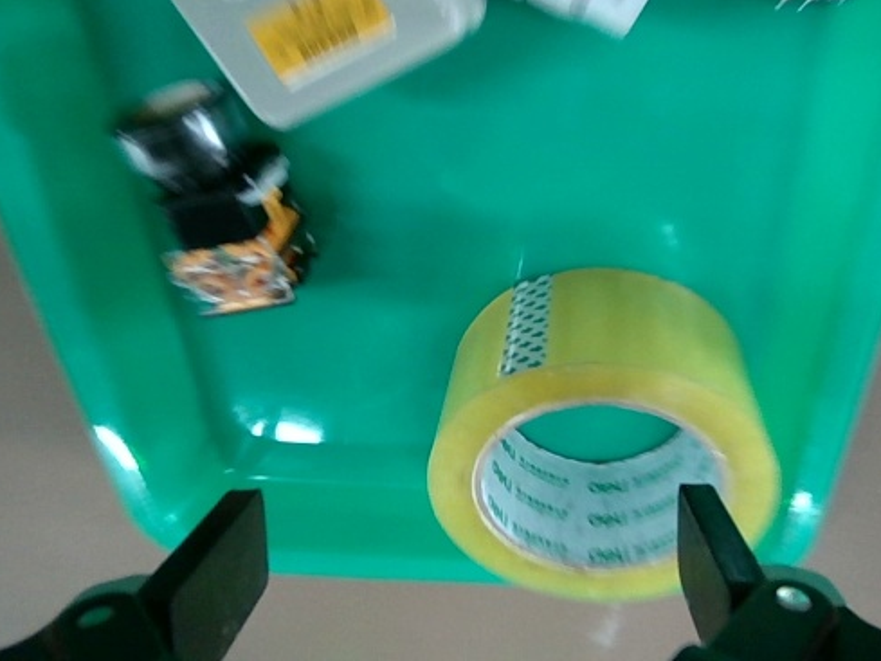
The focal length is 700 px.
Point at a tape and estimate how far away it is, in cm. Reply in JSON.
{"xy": [604, 427], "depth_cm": 27.0}
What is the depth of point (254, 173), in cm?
19.6
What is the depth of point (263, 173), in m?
0.197
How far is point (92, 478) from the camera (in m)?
0.304
